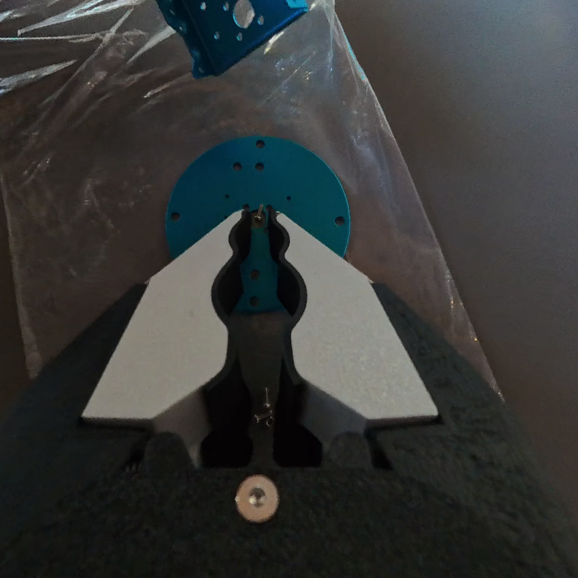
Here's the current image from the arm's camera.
What is the distance between the camera and the blue round disc at (257, 178)?
15 cm

What is the distance between the camera and the bag at (97, 113)?
16 cm

What is the distance between the camera and pixel (439, 303)?
15 cm

What is the distance between the camera and pixel (297, 418)?
8 cm

What is the distance between the camera and pixel (275, 283)?
15 cm

